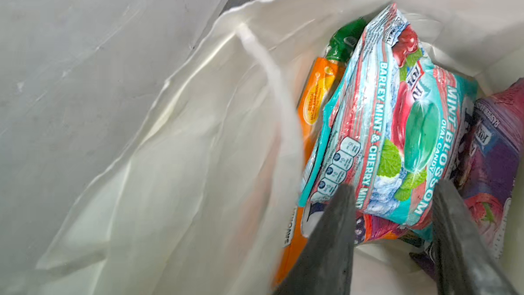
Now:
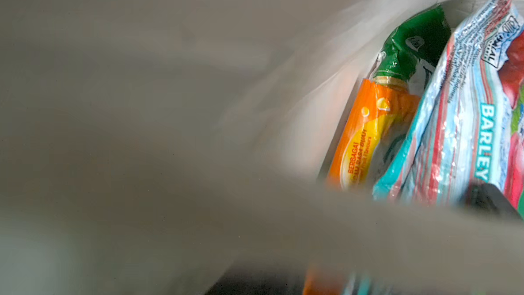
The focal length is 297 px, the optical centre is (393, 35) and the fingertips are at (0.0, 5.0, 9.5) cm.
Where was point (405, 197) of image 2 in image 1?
[340, 111]
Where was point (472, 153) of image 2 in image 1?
[375, 87]
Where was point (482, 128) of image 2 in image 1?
[380, 74]
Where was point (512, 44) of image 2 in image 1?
[401, 33]
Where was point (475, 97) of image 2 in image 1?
[377, 59]
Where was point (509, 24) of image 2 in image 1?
[398, 21]
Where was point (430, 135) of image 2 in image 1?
[353, 78]
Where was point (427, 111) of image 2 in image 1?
[351, 67]
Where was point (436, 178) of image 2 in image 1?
[356, 100]
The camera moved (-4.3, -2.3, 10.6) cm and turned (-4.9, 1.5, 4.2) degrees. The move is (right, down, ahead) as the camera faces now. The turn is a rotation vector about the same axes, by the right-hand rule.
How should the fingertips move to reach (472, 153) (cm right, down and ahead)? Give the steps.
In image 1: (375, 87)
Lens distortion: small
Corrected for the turn = (375, 87) rotated by (4.9, -1.5, -4.2) degrees = (370, 63)
Parallax in x = 370 - 472 = -102 px
Pixels from centre = 370 - 393 = -23 px
Depth = (focal length · move right - pixels from centre · move ahead) / parallax = (297 · (-4.3) - (-23) · 10.6) / (-102) = (-1277.1 - (-243.8)) / (-102) = -1033.3 / (-102) = 10.1 cm
Right of the camera ≈ 2.7 cm
Down from the camera ≈ 3.8 cm
From the fingertips = (right, down, depth) - fingertips = (2.7, 3.8, 10.1) - (0.0, 5.0, 9.5) = (2.7, -1.2, 0.6) cm
Between the fingers? maybe
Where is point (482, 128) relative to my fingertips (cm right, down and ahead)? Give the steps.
In image 1: (380, 74)
Lens distortion: small
Corrected for the turn = (380, 74) rotated by (4.9, -1.5, -4.2) degrees = (374, 50)
Parallax in x = 374 - 482 = -108 px
Pixels from centre = 374 - 393 = -19 px
Depth = (focal length · move right - pixels from centre · move ahead) / parallax = (297 · (-4.3) - (-19) · 10.6) / (-108) = (-1277.1 - (-201.4)) / (-108) = -1075.7 / (-108) = 10.0 cm
Right of the camera = (x - centre x) · depth / focal length = (482 - 393) · 10.0 / 297 = 3.0 cm
Down from the camera = (y - centre y) · depth / focal length = (128 - 35) · 10.0 / 297 = 3.1 cm
From the fingertips = (right, down, depth) - fingertips = (3.0, 3.1, 10.0) - (0.0, 5.0, 9.5) = (3.0, -1.9, 0.5) cm
Between the fingers? maybe
